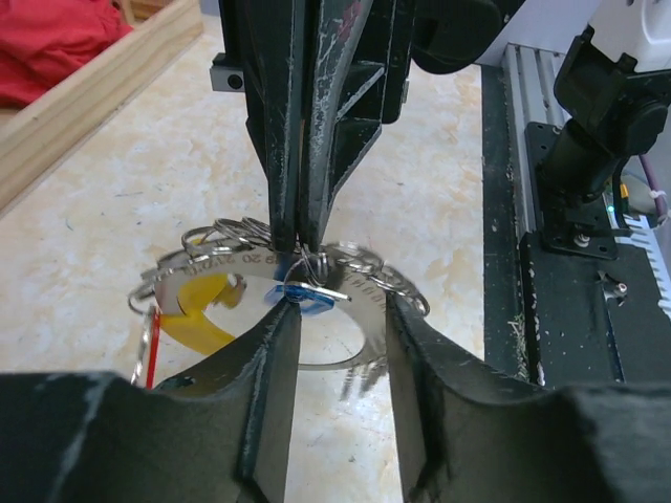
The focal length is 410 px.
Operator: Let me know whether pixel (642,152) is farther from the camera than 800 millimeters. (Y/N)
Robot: N
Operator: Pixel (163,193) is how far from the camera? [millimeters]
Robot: around 381 millimeters
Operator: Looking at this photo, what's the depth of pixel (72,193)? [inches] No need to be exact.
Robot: around 15 inches
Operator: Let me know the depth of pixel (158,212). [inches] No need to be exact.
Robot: around 14 inches
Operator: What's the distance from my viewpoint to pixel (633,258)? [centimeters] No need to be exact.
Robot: around 37 centimeters
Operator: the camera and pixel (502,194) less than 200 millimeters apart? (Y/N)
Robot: N
